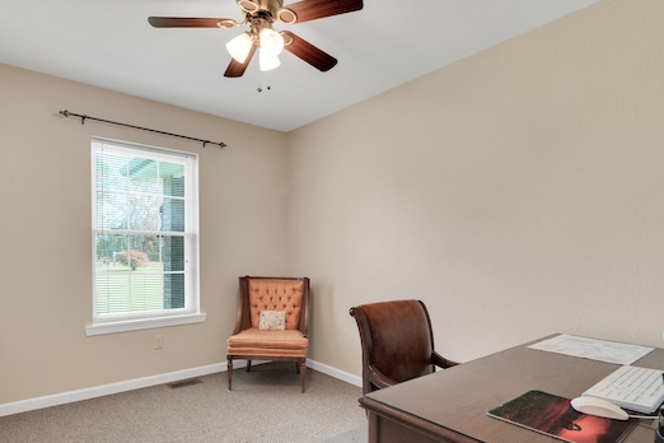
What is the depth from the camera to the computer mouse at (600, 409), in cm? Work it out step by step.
Edge pixels: (570, 401), (629, 415)
True size across the line of sight ≈ 15.6 cm
Apparent size = sqrt((629 - 570)^2 + (415 - 401)^2) = 61 px
Focal length ≈ 380 px
Distance = focal length * true size / apparent size = 380 * 15.6 / 61 = 97.2 cm
